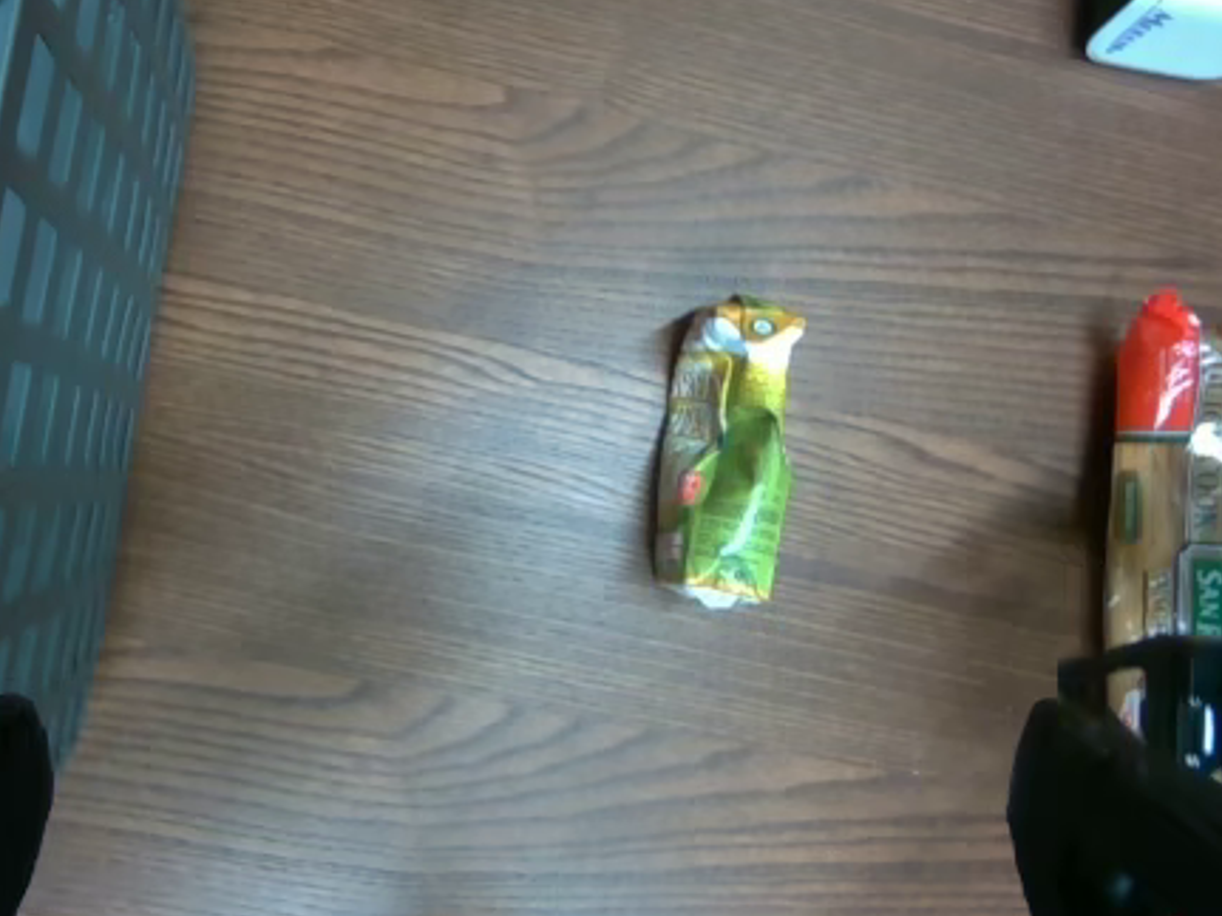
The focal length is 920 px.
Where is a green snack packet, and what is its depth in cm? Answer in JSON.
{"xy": [724, 466], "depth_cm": 39.3}
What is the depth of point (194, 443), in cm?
41.3
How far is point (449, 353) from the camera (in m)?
0.428
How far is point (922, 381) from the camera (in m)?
0.452
